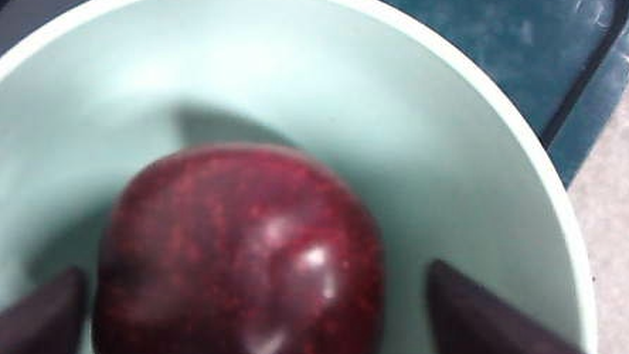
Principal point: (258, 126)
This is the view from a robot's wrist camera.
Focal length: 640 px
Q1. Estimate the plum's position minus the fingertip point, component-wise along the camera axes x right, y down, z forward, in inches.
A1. (-0.1, 0.3, -0.8)

